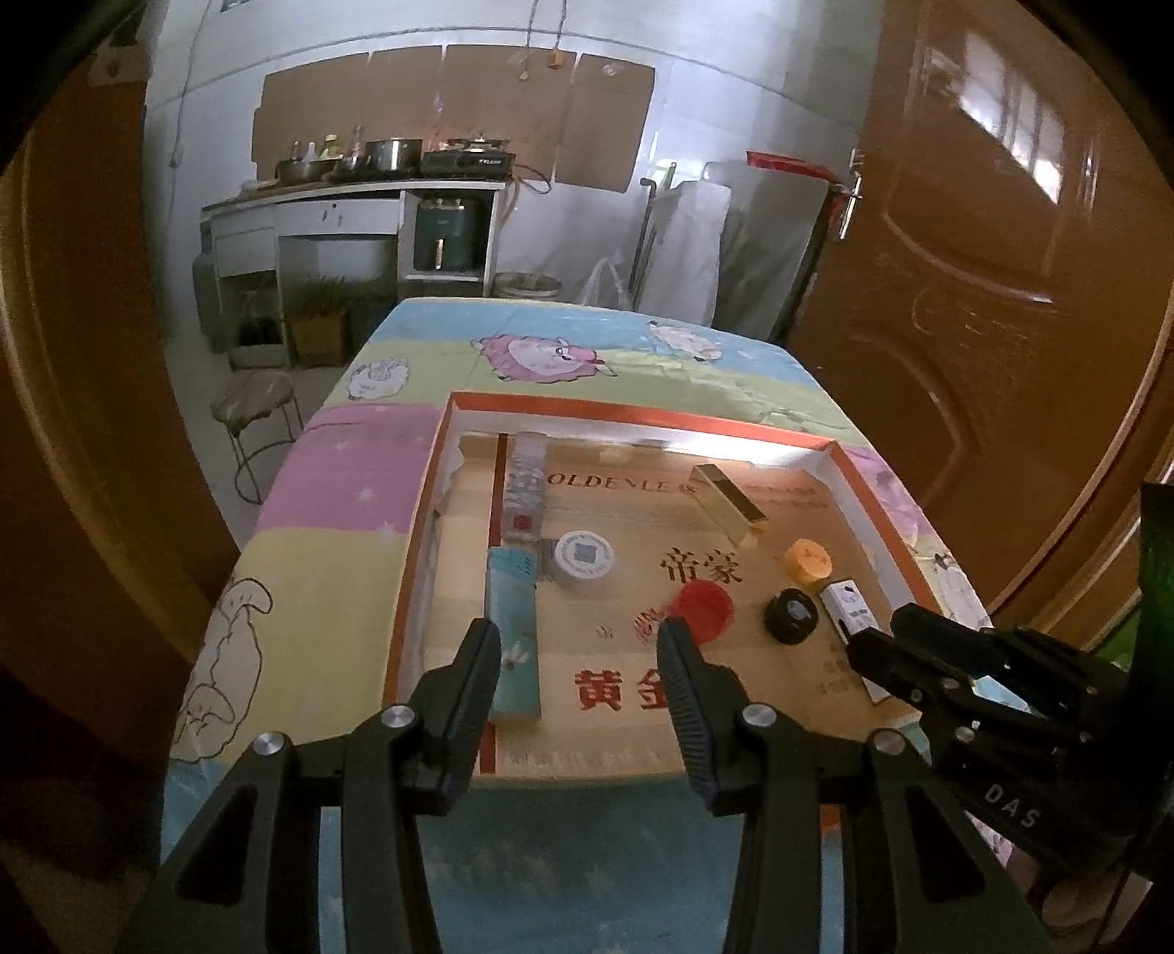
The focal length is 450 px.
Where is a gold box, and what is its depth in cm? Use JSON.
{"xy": [729, 500], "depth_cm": 25.6}
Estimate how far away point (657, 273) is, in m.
1.30
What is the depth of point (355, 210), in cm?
112.7
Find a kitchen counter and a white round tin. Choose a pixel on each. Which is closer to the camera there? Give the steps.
Kitchen counter: pixel (352, 199), depth ≈ 109.8 cm
White round tin: pixel (583, 560), depth ≈ 21.3 cm
Compare the depths: 21.3 < 109.8
Closer to the camera: white round tin
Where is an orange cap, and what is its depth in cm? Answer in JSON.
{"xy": [806, 560], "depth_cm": 24.2}
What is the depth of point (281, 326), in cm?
139.3
